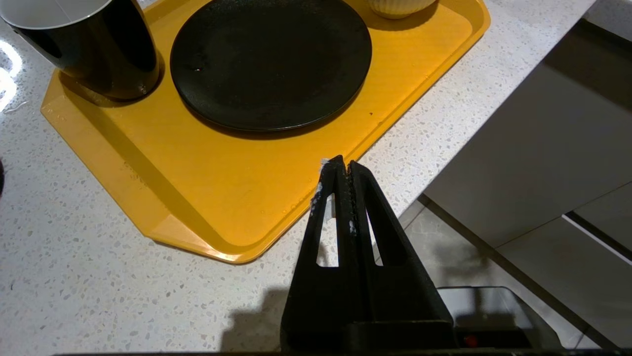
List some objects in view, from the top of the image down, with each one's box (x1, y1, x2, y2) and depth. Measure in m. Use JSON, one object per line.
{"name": "yellow tray", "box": [41, 0, 490, 263], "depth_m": 0.296}
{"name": "black plate", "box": [170, 0, 372, 131], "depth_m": 0.339}
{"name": "black mug", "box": [0, 0, 160, 100], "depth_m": 0.268}

